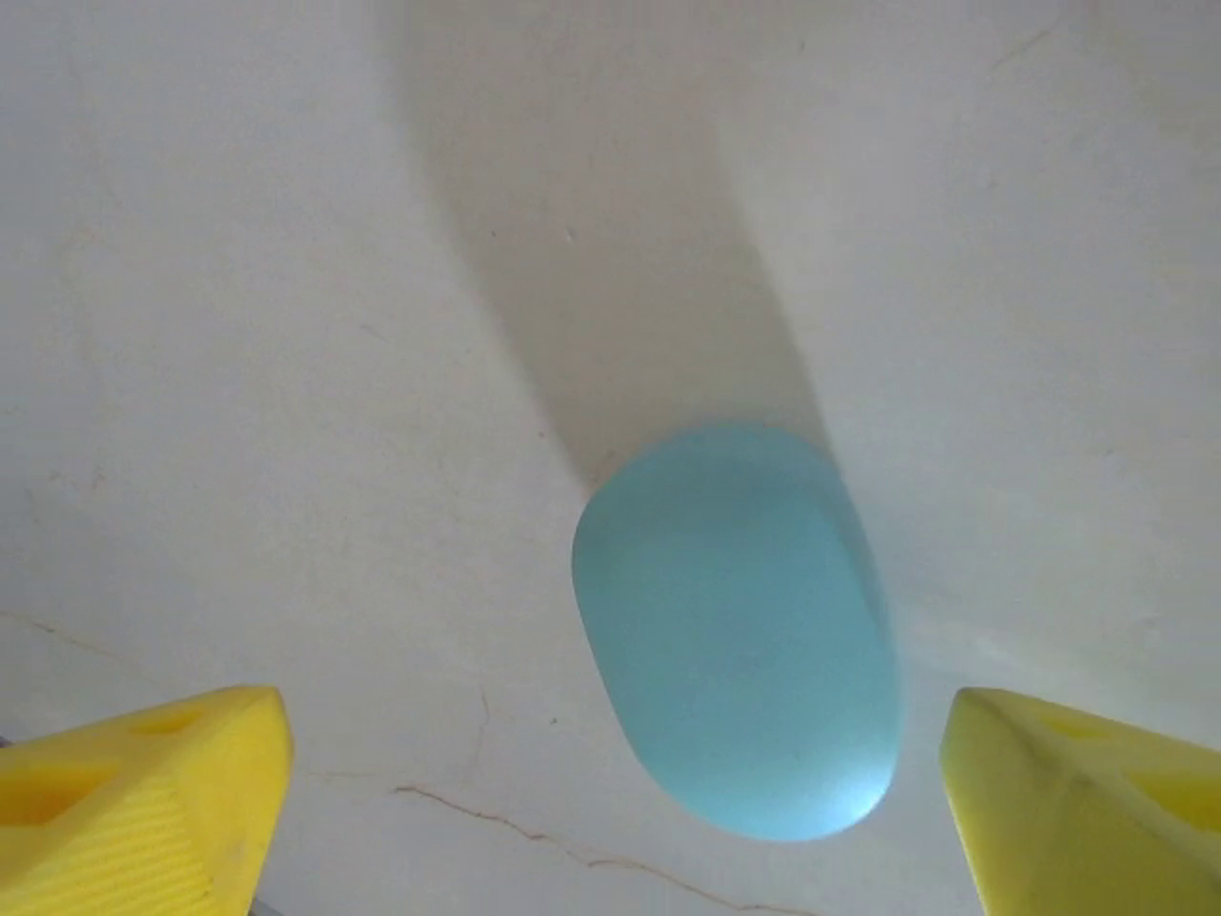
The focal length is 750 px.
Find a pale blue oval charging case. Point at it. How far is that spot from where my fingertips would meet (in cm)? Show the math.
Where the fingertips would meet: at (617, 726), depth ≈ 9.4 cm
Pale blue oval charging case: at (727, 582), depth ≈ 9.7 cm
Forward = object depth - fingertip depth = 9.7 - 9.4 = 0.3 cm
Right of the fingertips ≈ 1.4 cm
Down from the fingertips ≈ -1.8 cm
Straight-line distance = √(forward² + right² + down²) = √(0.3² + 1.4² + (-1.8)²) = 2.3 cm
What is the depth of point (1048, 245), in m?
0.095
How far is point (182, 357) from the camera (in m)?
0.162
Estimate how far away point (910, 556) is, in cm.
11.2
